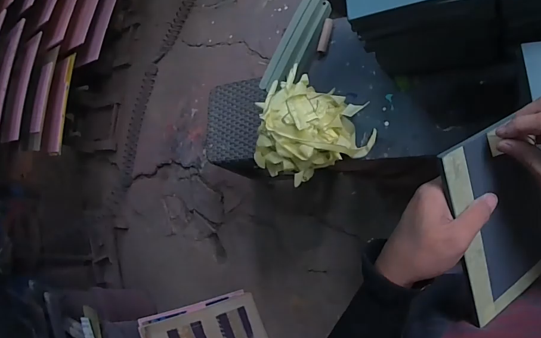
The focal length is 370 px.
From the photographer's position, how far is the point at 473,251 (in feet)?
0.932

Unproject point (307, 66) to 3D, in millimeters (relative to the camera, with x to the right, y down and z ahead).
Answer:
(77, -222, 774)

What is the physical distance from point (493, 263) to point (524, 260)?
0.053m

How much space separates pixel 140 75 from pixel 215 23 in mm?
724

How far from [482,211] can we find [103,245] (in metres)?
2.780

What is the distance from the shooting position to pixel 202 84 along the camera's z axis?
2236 mm

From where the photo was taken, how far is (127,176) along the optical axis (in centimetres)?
253.9

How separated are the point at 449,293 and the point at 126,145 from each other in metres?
2.546

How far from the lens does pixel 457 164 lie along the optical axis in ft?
0.859

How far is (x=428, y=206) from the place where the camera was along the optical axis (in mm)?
272

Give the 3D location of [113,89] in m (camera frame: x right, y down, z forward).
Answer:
(-1.302, -0.552, 2.711)

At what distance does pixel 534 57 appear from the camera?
37.2cm

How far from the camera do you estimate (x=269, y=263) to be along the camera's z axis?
5.881ft

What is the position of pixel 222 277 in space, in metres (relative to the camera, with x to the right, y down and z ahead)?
(-0.302, 0.609, 2.023)

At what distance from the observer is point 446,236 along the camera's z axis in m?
0.253

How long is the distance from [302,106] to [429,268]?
1.306 ft

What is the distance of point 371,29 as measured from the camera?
19.14 inches
